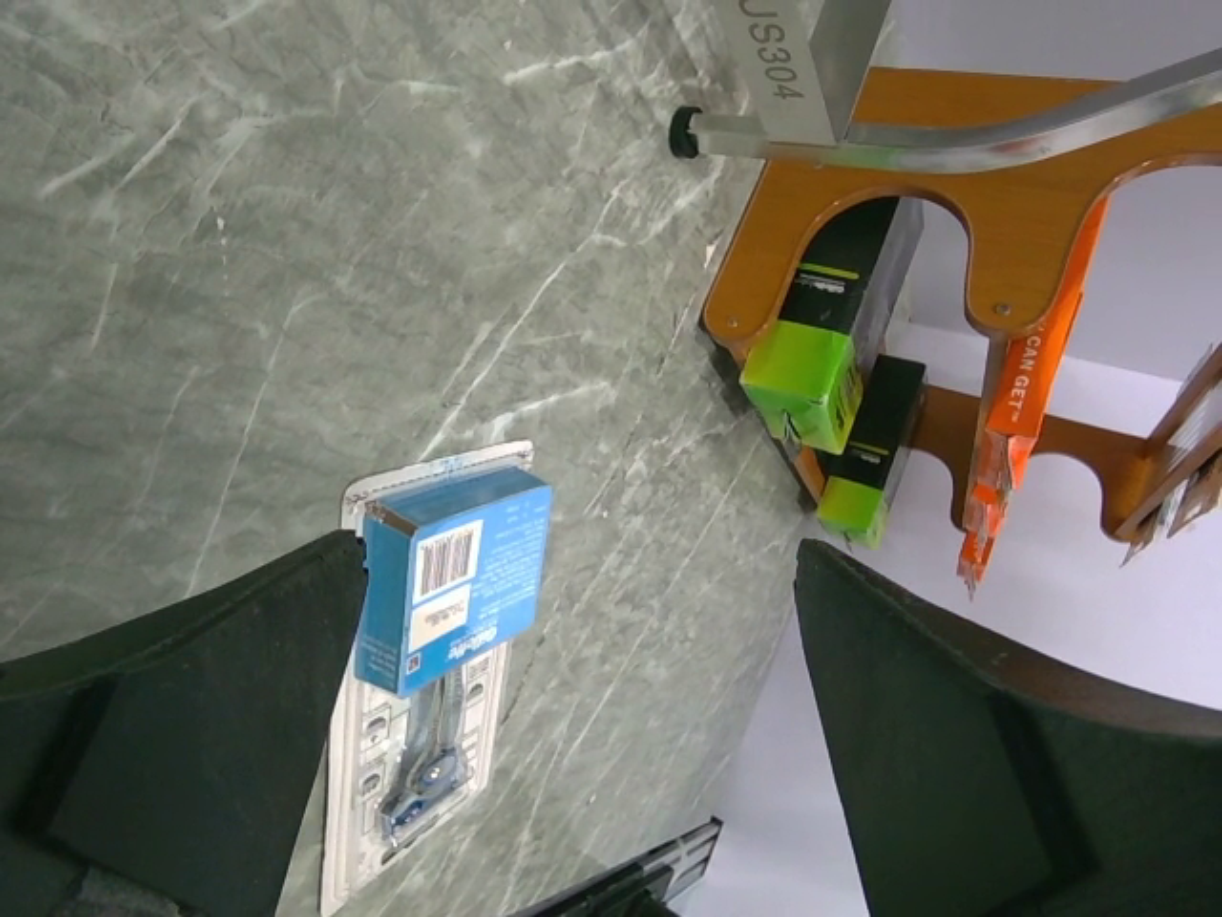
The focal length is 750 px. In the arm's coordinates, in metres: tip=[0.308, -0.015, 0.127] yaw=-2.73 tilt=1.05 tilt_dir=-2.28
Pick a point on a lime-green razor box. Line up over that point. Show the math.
Lime-green razor box: at (804, 371)
Where the gripper would land: (226, 413)
Gap right in the image ≈ 0.306 m
Gap up in the image ≈ -0.074 m (measured parallel to the ground, though from here the point appears above the landing spot)
Image right, in the arm's axes = (cos(yaw), sin(yaw)) = (cos(-2.73), sin(-2.73)) = (-0.916, -0.400)
Image up, in the arm's axes = (-sin(yaw), cos(yaw)) = (0.400, -0.916)
Move = gap right × image right + gap up × image up = 0.306 × (-0.916, -0.400) + (-0.074) × (0.400, -0.916) = (-0.310, -0.055) m
Target = tip + move = (0.308, -0.015) + (-0.310, -0.055) = (-0.002, -0.070) m
Distance to move = √((-0.310)² + (-0.055)²) = 0.315 m
Already lined up (within 0.02 m)? 0.315 ≥ 0.02, so no
